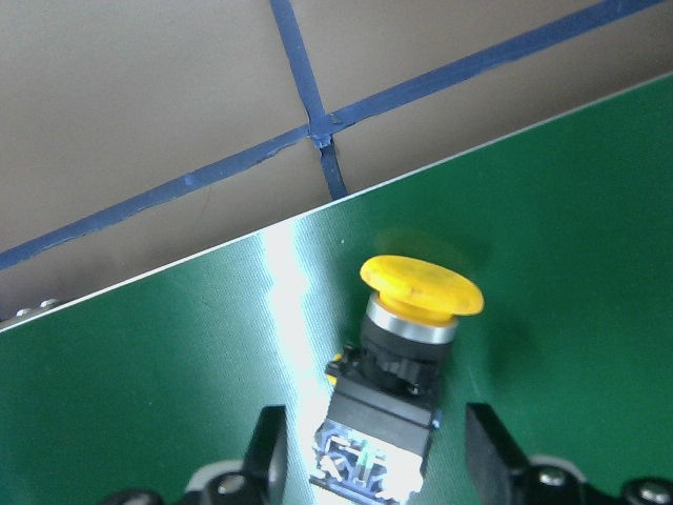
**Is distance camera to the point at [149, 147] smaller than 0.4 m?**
Yes.

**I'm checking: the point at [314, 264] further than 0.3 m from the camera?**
No.

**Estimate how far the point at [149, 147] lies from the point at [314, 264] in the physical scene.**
0.145 m.

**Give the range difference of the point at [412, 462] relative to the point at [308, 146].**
-0.092 m.

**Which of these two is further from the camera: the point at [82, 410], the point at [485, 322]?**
The point at [82, 410].

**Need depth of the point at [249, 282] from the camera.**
0.186 m.

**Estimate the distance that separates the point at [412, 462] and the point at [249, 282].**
0.086 m.

